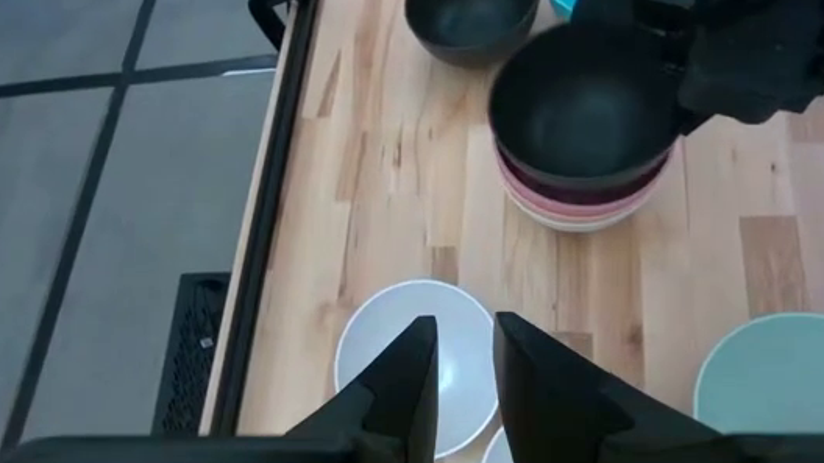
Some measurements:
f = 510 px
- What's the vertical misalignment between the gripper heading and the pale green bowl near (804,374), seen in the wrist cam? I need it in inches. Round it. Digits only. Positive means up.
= -6
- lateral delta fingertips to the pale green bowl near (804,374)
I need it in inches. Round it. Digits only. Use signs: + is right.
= 11
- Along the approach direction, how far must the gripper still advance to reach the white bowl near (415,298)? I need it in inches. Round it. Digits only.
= 13
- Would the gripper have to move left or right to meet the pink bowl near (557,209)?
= right
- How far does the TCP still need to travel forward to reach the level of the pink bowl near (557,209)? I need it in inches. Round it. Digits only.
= 12
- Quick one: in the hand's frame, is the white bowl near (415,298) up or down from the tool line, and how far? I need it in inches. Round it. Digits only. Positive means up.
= -6
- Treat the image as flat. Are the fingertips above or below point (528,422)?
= Above.
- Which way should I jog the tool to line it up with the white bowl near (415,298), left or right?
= left
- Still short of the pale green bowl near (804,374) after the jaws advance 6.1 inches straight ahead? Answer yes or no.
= Yes.
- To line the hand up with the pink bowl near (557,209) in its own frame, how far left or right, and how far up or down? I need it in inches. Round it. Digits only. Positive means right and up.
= [4, -2]
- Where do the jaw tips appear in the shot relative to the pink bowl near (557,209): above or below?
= Below.
